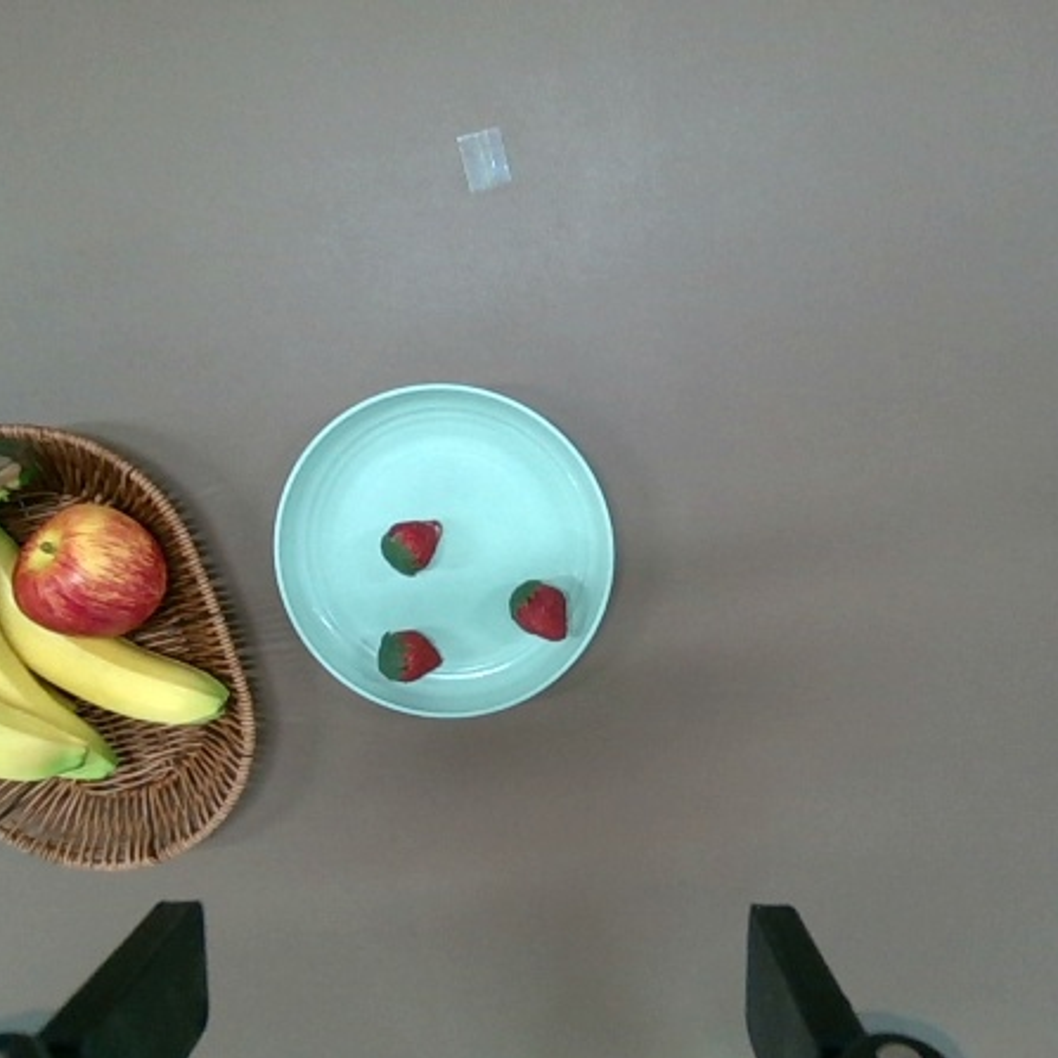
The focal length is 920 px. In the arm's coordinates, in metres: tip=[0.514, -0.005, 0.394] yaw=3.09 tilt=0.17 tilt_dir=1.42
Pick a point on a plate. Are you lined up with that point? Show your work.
Plate: at (469, 460)
Going straight down, the gripper lands at: (530, 514)
Gap right in the image ≈ -0.035 m
Gap up in the image ≈ 0.032 m
Image right, in the arm's axes = (cos(yaw), sin(yaw)) = (cos(3.09), sin(3.09)) = (-0.999, 0.052)
Image up, in the arm's axes = (-sin(yaw), cos(yaw)) = (-0.052, -0.999)
Move = gap right × image right + gap up × image up = -0.035 × (-0.999, 0.052) + 0.032 × (-0.052, -0.999) = (0.033, -0.034) m
Target = tip + move = (0.514, -0.005) + (0.033, -0.034) = (0.547, -0.039) m
Length of the move = √(0.033² + (-0.034)²) = 0.047 m
Lined up (within 0.02 m)? 0.047 ≥ 0.02, so no
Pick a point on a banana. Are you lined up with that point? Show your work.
Banana: at (117, 675)
Going straight down, the gripper lands at: (530, 514)
Gap right in the image ≈ -0.240 m
Gap up in the image ≈ -0.081 m
Image right, in the arm's axes = (cos(yaw), sin(yaw)) = (cos(3.09), sin(3.09)) = (-0.999, 0.052)
Image up, in the arm's axes = (-sin(yaw), cos(yaw)) = (-0.052, -0.999)
Move = gap right × image right + gap up × image up = -0.240 × (-0.999, 0.052) + (-0.081) × (-0.052, -0.999) = (0.244, 0.068) m
Target = tip + move = (0.514, -0.005) + (0.244, 0.068) = (0.758, 0.063) m
Length of the move = √(0.244² + 0.068²) = 0.253 m
Lined up (within 0.02 m)? 0.253 ≥ 0.02, so no
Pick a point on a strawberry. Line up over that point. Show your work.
Strawberry: at (405, 656)
Going straight down, the gripper lands at: (530, 514)
Gap right in the image ≈ -0.075 m
Gap up in the image ≈ -0.079 m
Image right, in the arm's axes = (cos(yaw), sin(yaw)) = (cos(3.09), sin(3.09)) = (-0.999, 0.052)
Image up, in the arm's axes = (-sin(yaw), cos(yaw)) = (-0.052, -0.999)
Move = gap right × image right + gap up × image up = -0.075 × (-0.999, 0.052) + (-0.079) × (-0.052, -0.999) = (0.079, 0.075) m
Target = tip + move = (0.514, -0.005) + (0.079, 0.075) = (0.593, 0.070) m
Length of the move = √(0.079² + 0.075²) = 0.109 m
Lined up before moving (within 0.02 m)? 0.109 ≥ 0.02, so no
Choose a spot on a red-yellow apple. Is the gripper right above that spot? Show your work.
Red-yellow apple: at (91, 569)
Going straight down, the gripper lands at: (530, 514)
Gap right in the image ≈ -0.233 m
Gap up in the image ≈ -0.012 m
Image right, in the arm's axes = (cos(yaw), sin(yaw)) = (cos(3.09), sin(3.09)) = (-0.999, 0.052)
Image up, in the arm's axes = (-sin(yaw), cos(yaw)) = (-0.052, -0.999)
Move = gap right × image right + gap up × image up = -0.233 × (-0.999, 0.052) + (-0.012) × (-0.052, -0.999) = (0.233, 0.000) m
Target = tip + move = (0.514, -0.005) + (0.233, 0.000) = (0.747, -0.005) m
Length of the move = √(0.233² + 0.000²) = 0.233 m
Lined up (within 0.02 m)? 0.233 ≥ 0.02, so no
